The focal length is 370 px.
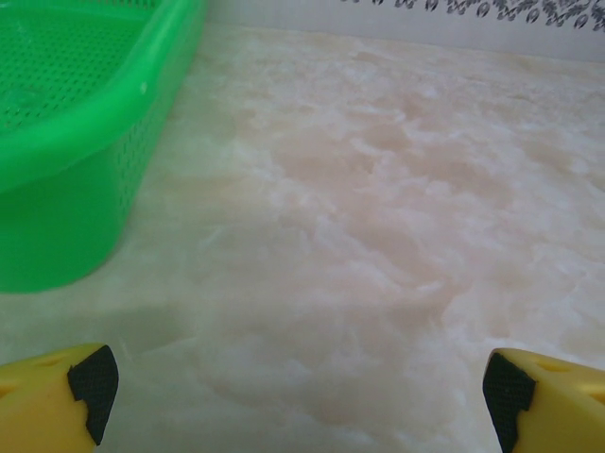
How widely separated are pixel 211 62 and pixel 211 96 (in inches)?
2.40

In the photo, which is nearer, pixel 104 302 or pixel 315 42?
pixel 104 302

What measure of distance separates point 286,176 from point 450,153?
0.131 meters

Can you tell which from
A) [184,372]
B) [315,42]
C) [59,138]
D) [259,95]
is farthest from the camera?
[315,42]

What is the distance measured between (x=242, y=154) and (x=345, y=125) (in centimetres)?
9.0

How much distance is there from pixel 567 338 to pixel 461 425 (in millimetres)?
79

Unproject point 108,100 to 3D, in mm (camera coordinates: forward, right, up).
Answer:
(102, -52, 36)

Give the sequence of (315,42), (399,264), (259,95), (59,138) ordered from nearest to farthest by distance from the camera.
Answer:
(59,138)
(399,264)
(259,95)
(315,42)

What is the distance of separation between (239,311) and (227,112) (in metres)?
0.172

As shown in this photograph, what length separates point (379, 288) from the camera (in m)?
0.190

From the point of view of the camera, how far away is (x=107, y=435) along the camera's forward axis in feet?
0.435

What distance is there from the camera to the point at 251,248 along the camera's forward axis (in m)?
0.198

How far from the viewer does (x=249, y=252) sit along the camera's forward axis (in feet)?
0.643

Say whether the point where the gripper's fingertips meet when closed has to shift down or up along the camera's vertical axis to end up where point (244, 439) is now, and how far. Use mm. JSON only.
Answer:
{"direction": "down", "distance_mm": 44}

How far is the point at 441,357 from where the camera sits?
168 mm

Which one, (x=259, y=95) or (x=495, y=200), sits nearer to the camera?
(x=495, y=200)

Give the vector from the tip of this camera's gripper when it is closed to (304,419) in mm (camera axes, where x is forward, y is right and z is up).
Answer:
(50, 3, -40)

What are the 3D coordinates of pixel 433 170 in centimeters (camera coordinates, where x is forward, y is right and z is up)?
(26.4, 9.8, 4.2)

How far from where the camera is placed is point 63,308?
0.536 feet

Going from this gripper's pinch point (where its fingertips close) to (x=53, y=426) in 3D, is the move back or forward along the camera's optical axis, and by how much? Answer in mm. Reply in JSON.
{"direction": "back", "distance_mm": 21}

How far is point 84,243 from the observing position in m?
0.155

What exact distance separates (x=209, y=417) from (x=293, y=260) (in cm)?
8.4

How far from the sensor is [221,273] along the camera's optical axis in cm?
18.5

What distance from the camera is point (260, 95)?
1.006ft

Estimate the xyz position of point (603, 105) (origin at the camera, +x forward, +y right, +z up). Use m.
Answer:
(0.372, 0.311, 0.126)

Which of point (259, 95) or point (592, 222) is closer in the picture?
point (592, 222)

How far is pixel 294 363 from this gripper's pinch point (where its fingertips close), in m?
0.069
